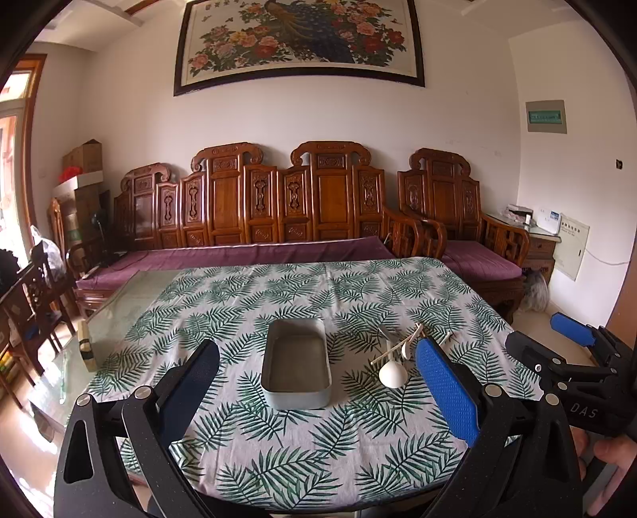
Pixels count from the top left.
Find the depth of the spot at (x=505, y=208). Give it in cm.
164.1 cm
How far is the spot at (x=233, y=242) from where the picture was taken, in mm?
1568 mm
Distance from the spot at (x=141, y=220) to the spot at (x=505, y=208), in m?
3.012 m
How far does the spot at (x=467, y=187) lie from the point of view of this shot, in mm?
1525 mm
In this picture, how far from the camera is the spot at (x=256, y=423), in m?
0.354 m
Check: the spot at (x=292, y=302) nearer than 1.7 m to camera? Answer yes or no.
yes
